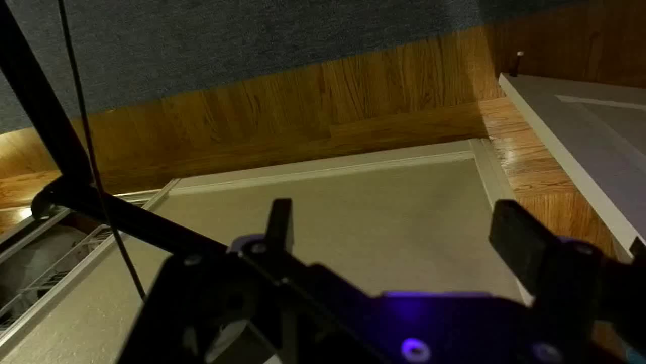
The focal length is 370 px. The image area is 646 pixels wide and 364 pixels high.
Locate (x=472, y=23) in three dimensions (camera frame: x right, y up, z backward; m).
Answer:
(0.474, 0.512, -1.191)

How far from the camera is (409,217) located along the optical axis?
3.500 ft

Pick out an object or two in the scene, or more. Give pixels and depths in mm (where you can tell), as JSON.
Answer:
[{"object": "door", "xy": [590, 152], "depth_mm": 708}, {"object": "black bar", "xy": [146, 222]}]

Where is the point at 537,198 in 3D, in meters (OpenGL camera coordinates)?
(0.830, -0.059, -1.445)

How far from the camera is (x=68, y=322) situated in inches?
39.76

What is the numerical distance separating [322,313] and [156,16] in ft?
5.094

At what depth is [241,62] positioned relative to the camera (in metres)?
1.386

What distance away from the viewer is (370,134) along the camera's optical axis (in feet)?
4.736

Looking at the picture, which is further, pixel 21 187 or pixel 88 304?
pixel 21 187

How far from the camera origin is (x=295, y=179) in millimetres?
1458

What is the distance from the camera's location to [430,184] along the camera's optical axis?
119.5cm

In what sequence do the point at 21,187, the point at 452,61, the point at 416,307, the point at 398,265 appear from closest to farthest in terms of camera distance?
the point at 416,307, the point at 398,265, the point at 452,61, the point at 21,187

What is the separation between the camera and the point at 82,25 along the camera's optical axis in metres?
1.428

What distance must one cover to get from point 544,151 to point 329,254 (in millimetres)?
917

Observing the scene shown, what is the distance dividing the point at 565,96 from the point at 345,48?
0.695 metres

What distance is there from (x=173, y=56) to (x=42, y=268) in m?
1.278

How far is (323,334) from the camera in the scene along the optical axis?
0.086m

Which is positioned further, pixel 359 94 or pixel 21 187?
pixel 21 187
